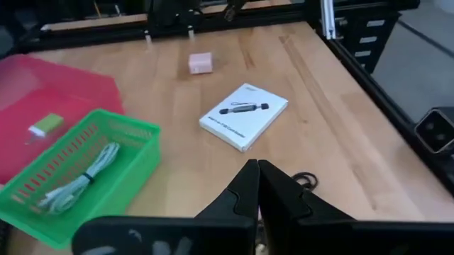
> The small pink cube at (201,60) doesn't move. Which way, right or left, does the basket at (104,127) need to travel in the image to reach it? Format: JSON
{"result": "right"}
> Which way does the small pink cube at (201,60) have to go in the picture to reach the basket at (104,127)? Up or down? Format: JSON
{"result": "down"}
> Does the small pink cube at (201,60) measure more than 30 mm in width? Format: JSON
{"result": true}
